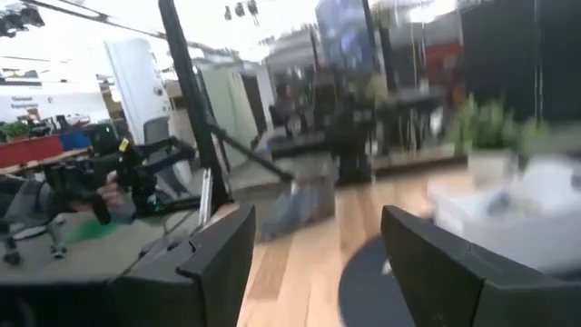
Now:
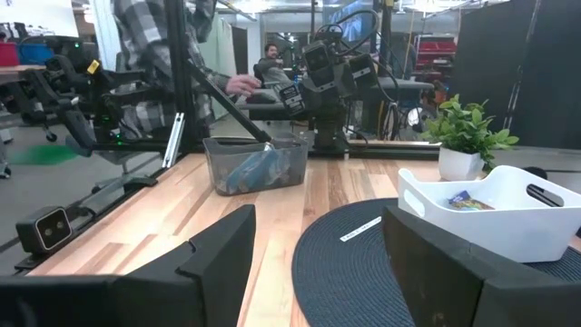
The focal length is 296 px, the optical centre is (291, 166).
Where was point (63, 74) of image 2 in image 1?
[99, 156]
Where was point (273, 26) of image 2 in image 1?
[279, 64]
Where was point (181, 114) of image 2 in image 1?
[208, 171]
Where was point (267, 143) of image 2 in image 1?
[293, 183]
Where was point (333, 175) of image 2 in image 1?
[363, 202]
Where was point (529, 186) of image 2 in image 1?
[573, 177]
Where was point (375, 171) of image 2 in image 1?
[405, 190]
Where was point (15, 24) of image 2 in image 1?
[57, 117]
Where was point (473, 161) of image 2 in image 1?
[505, 160]
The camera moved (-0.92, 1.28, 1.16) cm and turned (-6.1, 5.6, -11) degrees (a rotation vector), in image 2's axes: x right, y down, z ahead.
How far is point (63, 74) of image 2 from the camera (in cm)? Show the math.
In image 1: (99, 156)
Lens distortion: small
With the camera's turn undone = (99, 156) rotated by (6.1, -5.6, 11) degrees = (61, 80)
Parallax in y = 80 - 74 = 6 px, too small to triangulate
Estimated depth ≈ 59.4 cm
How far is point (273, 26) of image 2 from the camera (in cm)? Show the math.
In image 1: (279, 64)
Lens distortion: small
With the camera's turn undone = (279, 64) rotated by (6.1, -5.6, 11) degrees = (273, 23)
Parallax in y = 23 - 26 = -3 px, too small to triangulate
Estimated depth ≈ 435.9 cm
